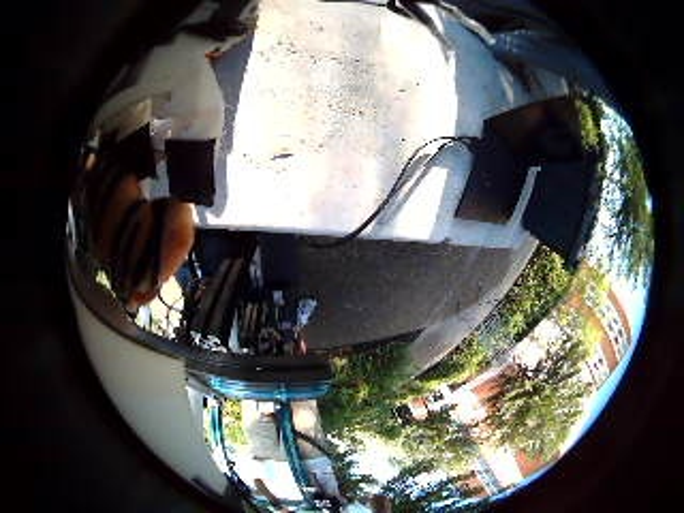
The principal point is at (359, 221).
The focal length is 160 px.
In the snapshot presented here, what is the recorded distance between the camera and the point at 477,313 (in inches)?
98.09

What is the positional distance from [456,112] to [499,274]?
109.93 inches

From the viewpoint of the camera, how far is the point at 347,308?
3.933 ft

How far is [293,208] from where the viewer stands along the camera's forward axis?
0.814 feet

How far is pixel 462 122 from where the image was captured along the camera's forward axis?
244 mm

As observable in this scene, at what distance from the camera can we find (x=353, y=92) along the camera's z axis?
0.183 meters

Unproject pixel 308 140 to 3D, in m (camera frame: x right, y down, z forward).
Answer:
(-0.071, -0.137, 0.203)

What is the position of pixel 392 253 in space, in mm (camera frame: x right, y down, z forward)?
(226, 120, 1048)

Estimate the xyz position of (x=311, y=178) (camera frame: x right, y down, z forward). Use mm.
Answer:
(-72, -87, 233)

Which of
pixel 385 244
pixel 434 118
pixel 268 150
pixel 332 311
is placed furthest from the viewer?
pixel 332 311

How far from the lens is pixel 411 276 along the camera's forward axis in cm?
122.8

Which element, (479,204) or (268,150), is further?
(479,204)

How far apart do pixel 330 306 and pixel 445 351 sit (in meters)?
4.316

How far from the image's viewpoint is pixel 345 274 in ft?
3.354

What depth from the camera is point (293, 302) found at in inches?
23.34

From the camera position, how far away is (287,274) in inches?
20.37

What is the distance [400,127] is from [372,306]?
4.290 feet

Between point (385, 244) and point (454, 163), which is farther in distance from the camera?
point (385, 244)

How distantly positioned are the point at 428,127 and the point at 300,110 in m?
0.213

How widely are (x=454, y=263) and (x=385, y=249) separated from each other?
2.652 ft

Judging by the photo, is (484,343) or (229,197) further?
(484,343)

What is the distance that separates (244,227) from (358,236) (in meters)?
0.209

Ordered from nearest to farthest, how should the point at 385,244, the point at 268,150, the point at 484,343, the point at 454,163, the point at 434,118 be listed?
the point at 268,150 < the point at 434,118 < the point at 454,163 < the point at 385,244 < the point at 484,343
